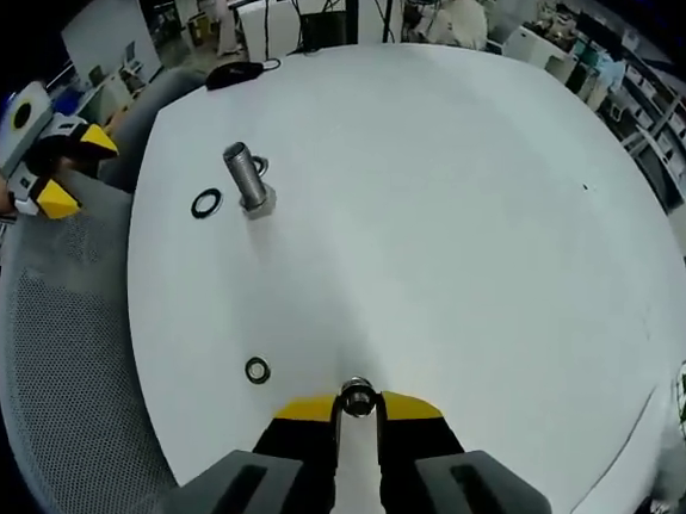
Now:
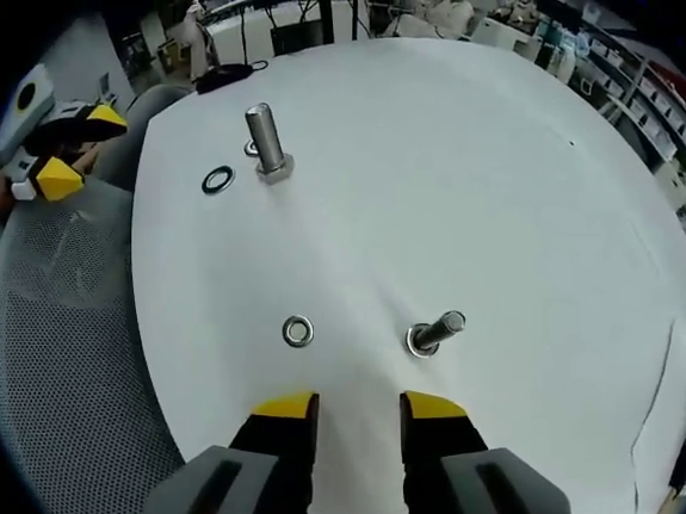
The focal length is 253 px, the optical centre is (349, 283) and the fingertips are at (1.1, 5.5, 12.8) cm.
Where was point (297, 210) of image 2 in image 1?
[277, 246]
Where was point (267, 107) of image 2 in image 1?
[246, 149]
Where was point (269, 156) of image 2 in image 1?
[250, 192]
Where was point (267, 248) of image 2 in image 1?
[242, 287]
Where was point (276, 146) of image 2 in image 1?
[256, 184]
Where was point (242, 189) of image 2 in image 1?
[227, 218]
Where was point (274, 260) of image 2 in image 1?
[247, 300]
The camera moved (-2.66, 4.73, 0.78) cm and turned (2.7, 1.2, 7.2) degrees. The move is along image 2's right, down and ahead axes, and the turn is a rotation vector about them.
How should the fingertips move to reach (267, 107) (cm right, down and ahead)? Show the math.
Same point in image 1: (246, 149)
Lens distortion: too large to triangulate
Depth by eye: about 13.9 cm
Right of the camera: about -5.7 cm
Down from the camera: about -12.3 cm
Offset = (right, down, depth) - fingertips = (-5.7, -12.3, 13.9) - (1.1, 5.5, 12.8) = (-6.8, -17.8, 1.1) cm
Would closing now pinch that exact spot? no
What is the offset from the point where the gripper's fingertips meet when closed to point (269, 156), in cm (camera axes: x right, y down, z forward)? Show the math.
Same point in image 1: (250, 192)
Lens distortion: too large to triangulate
Depth by eye: about 17.4 cm
Right of the camera: about -6.3 cm
Down from the camera: about -10.0 cm
Offset = (right, down, depth) - fingertips = (-6.3, -10.0, 17.4) - (1.1, 5.5, 12.8) = (-7.4, -15.5, 4.6) cm
Would closing now pinch that exact spot? no
